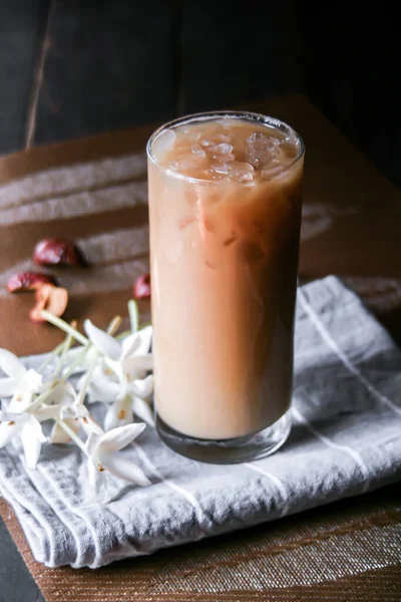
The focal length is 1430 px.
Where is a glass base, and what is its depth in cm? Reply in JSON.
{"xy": [228, 445], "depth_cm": 64.7}
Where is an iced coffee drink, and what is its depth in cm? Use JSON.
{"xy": [223, 281], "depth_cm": 60.2}
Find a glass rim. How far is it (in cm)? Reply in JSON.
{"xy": [217, 116], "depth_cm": 63.5}
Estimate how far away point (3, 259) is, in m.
0.789
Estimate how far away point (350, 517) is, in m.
0.625
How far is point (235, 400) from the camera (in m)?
0.638
